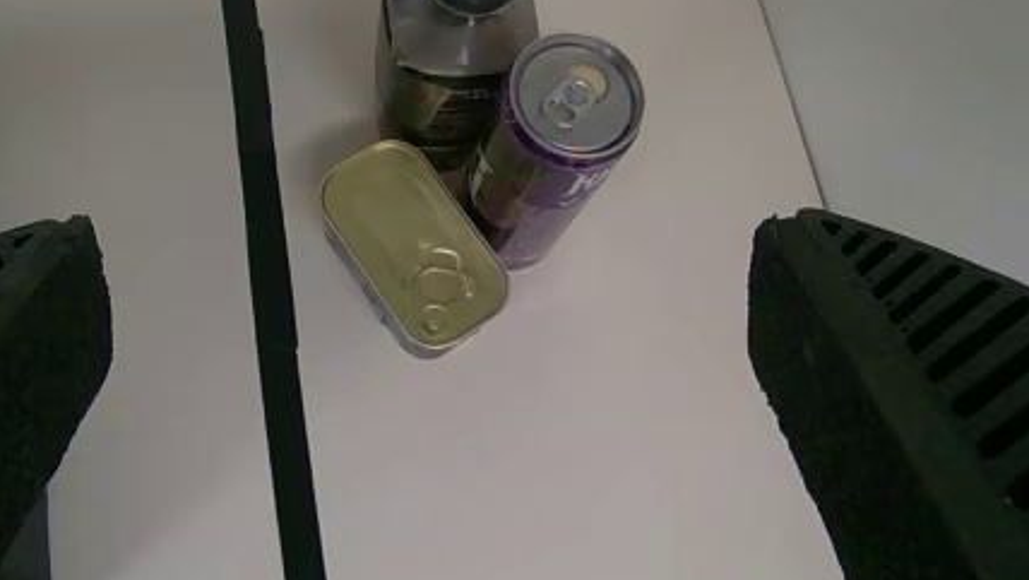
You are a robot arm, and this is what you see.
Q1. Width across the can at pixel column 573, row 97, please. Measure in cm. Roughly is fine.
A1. 5

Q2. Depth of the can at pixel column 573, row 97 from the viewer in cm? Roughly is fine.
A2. 37

